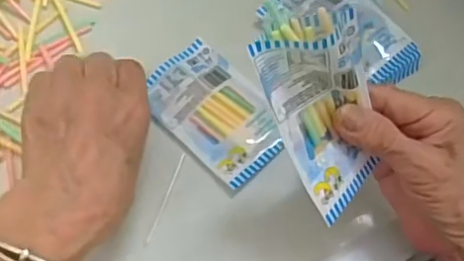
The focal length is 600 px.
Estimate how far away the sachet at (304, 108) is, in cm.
30.3
